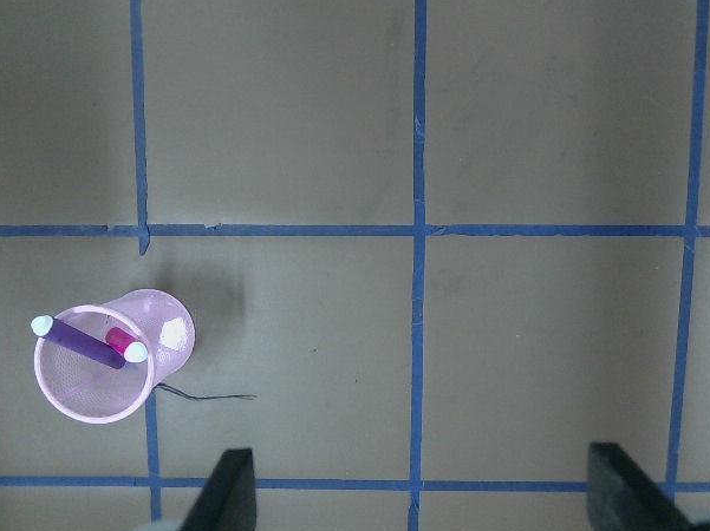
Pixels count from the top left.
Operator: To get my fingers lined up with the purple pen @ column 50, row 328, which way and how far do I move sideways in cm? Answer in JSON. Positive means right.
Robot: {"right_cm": -23}
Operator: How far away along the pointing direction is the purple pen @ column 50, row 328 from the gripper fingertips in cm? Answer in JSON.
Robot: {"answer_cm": 21}
